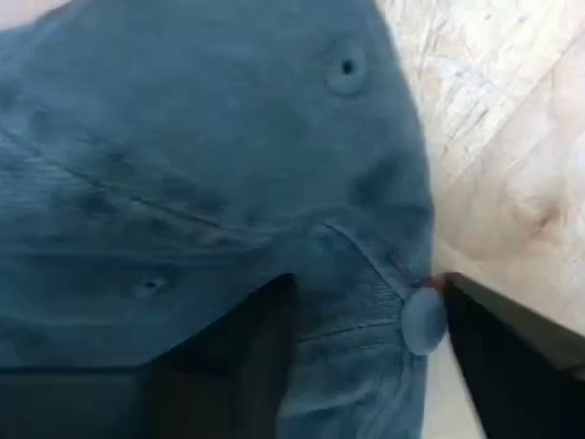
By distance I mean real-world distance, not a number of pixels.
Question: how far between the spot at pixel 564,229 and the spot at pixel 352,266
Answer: 5.7 cm

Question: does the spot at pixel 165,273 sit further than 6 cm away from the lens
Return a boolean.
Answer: true

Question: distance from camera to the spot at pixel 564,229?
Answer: 9.6 cm

